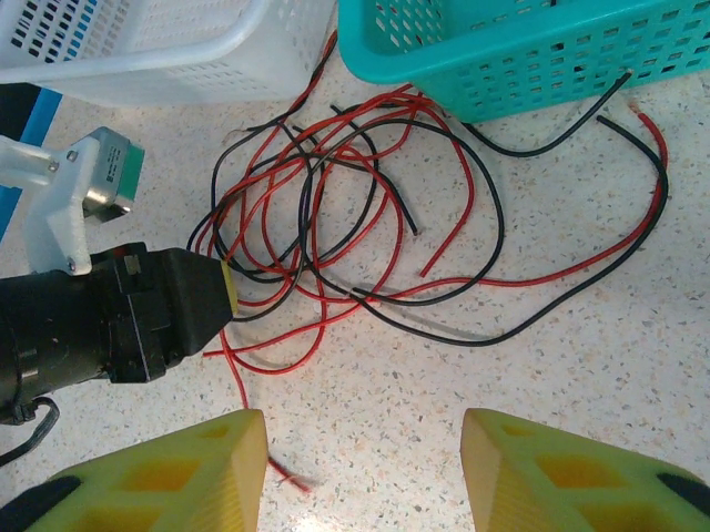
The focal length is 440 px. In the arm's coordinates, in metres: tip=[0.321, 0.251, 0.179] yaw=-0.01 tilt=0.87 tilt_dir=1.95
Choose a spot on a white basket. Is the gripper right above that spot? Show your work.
White basket: pixel (107, 71)
Going straight down, the gripper lands at: (489, 421)
Error right in the image ≈ -0.221 m
Error up in the image ≈ 0.236 m
Image right, in the arm's axes = (cos(yaw), sin(yaw)) = (cos(-0.01), sin(-0.01)) = (1.000, -0.010)
Image up, in the arm's axes = (-sin(yaw), cos(yaw)) = (0.010, 1.000)
Move = error right · image right + error up · image up = -0.221 · (1.000, -0.010) + 0.236 · (0.010, 1.000) = (-0.219, 0.238) m
Goal = tip + move = (0.321, 0.251) + (-0.219, 0.238) = (0.102, 0.489) m
Distance to move = √((-0.219)² + 0.238²) = 0.323 m
Lined up (within 0.02 m)? 0.323 ≥ 0.02, so no
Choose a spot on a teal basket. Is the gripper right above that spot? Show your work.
Teal basket: pixel (605, 41)
Going straight down, the gripper lands at: (489, 421)
Error right in the image ≈ 0.078 m
Error up in the image ≈ 0.160 m
Image right, in the arm's axes = (cos(yaw), sin(yaw)) = (cos(-0.01), sin(-0.01)) = (1.000, -0.010)
Image up, in the arm's axes = (-sin(yaw), cos(yaw)) = (0.010, 1.000)
Move = error right · image right + error up · image up = 0.078 · (1.000, -0.010) + 0.160 · (0.010, 1.000) = (0.080, 0.159) m
Goal = tip + move = (0.321, 0.251) + (0.080, 0.159) = (0.401, 0.410) m
Distance to move = √(0.080² + 0.159²) = 0.178 m
Lined up (within 0.02 m)? 0.178 ≥ 0.02, so no
